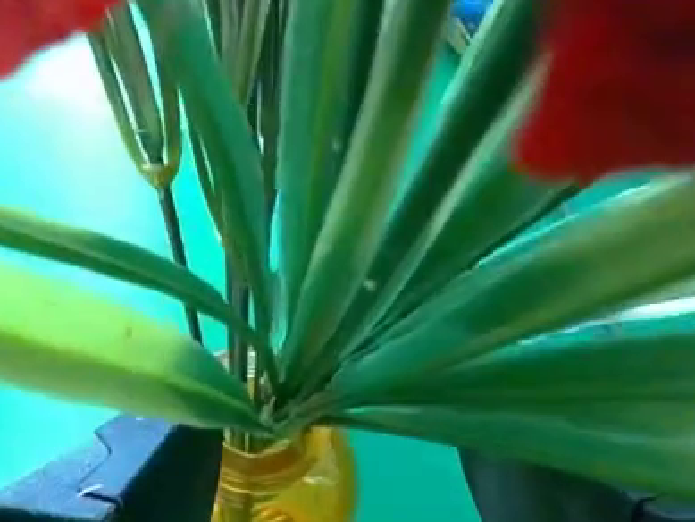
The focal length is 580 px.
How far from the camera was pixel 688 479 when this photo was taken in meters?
0.068

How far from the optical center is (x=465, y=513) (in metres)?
0.245

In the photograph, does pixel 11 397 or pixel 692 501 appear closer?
pixel 692 501

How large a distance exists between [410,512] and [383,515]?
0.039ft

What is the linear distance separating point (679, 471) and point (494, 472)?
26mm

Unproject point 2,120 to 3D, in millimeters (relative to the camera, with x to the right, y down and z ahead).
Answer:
(-216, -88, 343)

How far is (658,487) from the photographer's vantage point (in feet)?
0.211

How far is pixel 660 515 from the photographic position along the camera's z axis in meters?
0.058

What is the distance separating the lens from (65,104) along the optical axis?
0.363m

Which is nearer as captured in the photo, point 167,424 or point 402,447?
point 167,424

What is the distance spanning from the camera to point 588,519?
0.067 metres

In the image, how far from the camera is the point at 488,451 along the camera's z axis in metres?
0.089

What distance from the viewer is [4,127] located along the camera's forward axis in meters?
0.338

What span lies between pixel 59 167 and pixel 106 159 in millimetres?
27

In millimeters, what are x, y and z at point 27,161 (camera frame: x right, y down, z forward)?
(-189, -59, 325)

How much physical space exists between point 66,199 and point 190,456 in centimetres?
28.1

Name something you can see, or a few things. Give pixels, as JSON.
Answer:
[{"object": "green stems", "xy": [297, 229]}]
